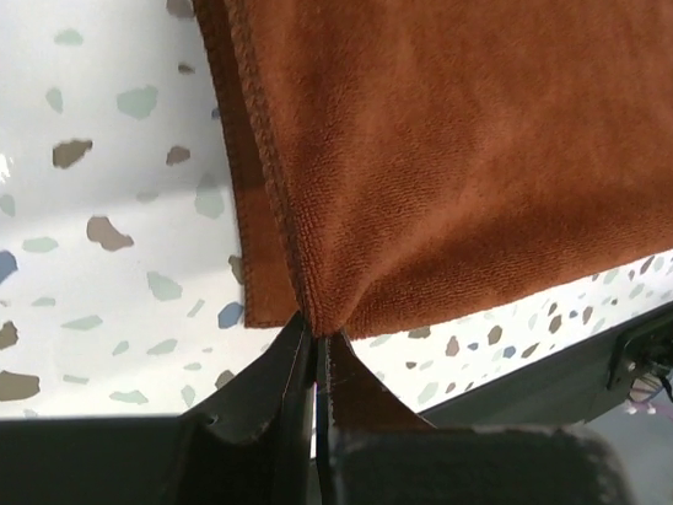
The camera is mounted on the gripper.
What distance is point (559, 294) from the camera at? 37.6 cm
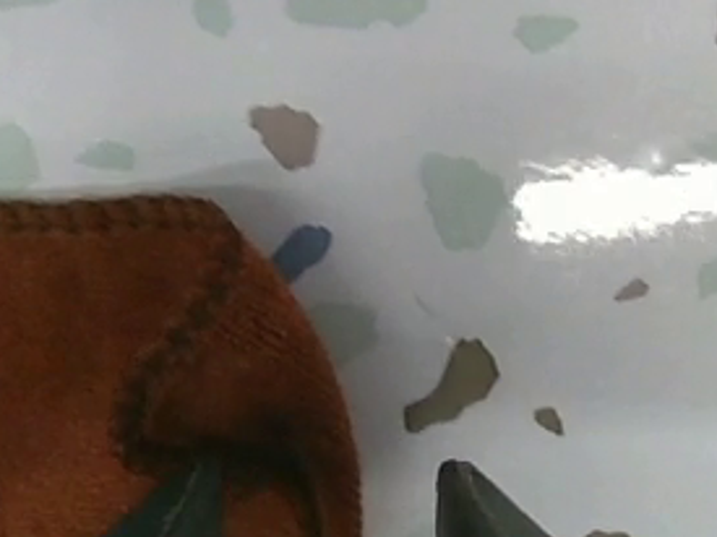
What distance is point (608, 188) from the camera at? 15.5 cm
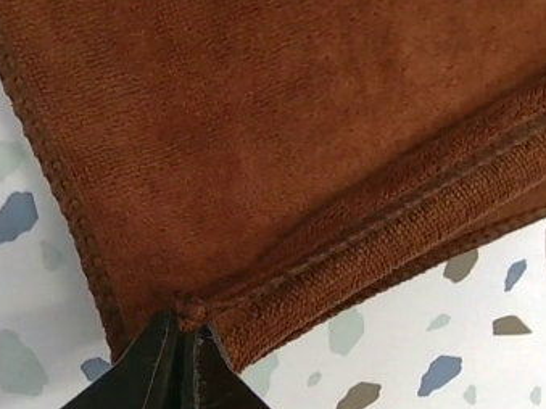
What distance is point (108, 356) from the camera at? 16.9 cm
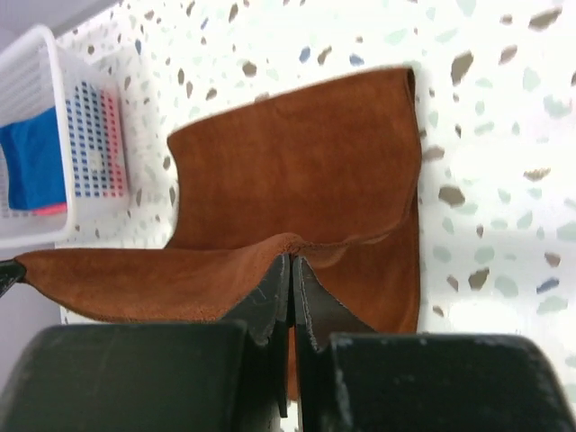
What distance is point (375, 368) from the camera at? 3.1 cm
